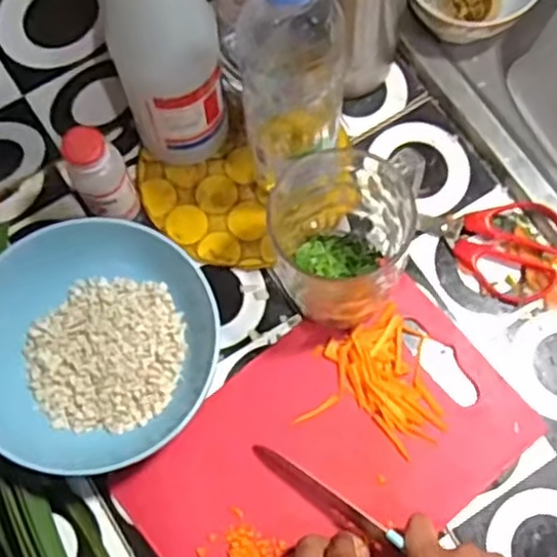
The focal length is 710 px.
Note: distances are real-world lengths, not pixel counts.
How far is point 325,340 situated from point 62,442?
0.203 meters

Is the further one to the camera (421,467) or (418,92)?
(418,92)

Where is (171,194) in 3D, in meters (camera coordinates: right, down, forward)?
(-0.085, -0.067, 0.578)

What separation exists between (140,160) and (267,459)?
0.855ft

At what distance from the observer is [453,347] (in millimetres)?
541

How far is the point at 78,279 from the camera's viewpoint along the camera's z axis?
1.773 ft

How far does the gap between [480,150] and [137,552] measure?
41.0cm

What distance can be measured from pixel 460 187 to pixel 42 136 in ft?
1.087

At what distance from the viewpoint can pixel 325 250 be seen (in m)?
0.541

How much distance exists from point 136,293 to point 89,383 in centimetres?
7.3

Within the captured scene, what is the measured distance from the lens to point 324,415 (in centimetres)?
52.2

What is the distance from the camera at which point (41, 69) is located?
50.6 cm

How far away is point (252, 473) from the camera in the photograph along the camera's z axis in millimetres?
514

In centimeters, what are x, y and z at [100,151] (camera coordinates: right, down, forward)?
(-11.9, -8.5, 48.5)

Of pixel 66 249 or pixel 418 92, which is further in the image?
pixel 418 92

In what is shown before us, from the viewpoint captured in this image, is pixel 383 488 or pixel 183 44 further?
pixel 383 488

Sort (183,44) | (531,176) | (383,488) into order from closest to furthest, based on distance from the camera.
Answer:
(183,44) → (383,488) → (531,176)

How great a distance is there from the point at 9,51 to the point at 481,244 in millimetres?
367

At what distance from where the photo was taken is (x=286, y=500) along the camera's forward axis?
1.663 feet

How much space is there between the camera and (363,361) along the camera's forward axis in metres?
0.526

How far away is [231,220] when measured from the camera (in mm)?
573

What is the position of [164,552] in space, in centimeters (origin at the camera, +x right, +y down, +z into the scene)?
(-8.1, 19.4, 50.1)

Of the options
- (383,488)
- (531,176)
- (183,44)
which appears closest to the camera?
(183,44)
